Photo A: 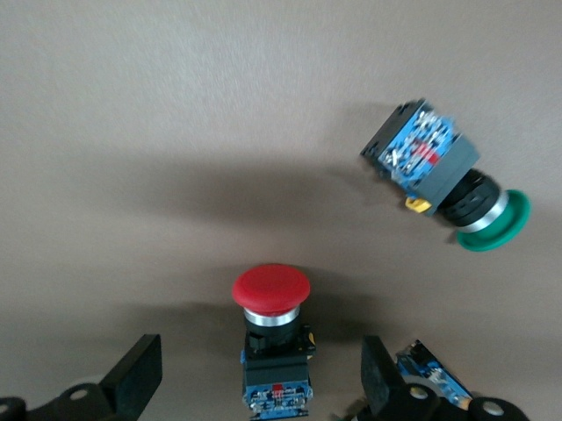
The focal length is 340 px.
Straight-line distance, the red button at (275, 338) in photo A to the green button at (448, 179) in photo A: 113 mm.
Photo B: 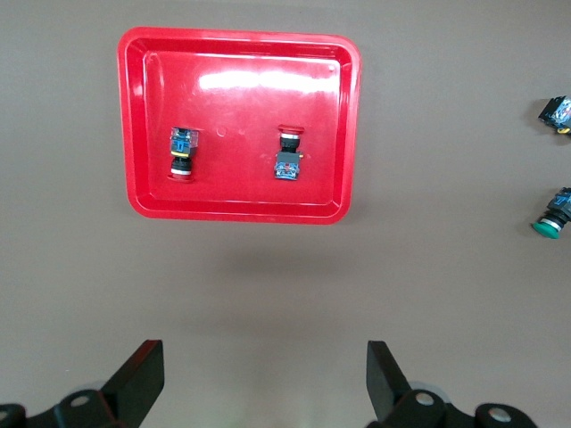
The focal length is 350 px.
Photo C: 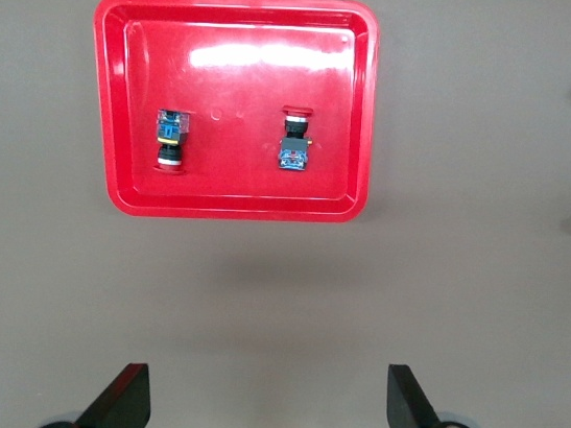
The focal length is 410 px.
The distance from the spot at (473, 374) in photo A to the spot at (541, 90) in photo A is 177 mm.
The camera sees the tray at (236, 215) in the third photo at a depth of 523 mm.
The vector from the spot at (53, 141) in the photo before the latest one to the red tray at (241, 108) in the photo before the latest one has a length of 291 mm.
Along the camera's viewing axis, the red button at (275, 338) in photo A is 170 mm out.
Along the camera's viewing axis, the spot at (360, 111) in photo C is 497 mm out.
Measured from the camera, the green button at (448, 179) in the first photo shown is 158 mm away.
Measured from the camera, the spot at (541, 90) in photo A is 181 mm away.
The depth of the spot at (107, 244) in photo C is 566 mm.
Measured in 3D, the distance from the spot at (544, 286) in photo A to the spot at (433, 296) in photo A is 74 mm.
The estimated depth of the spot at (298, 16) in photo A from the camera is 160 mm.
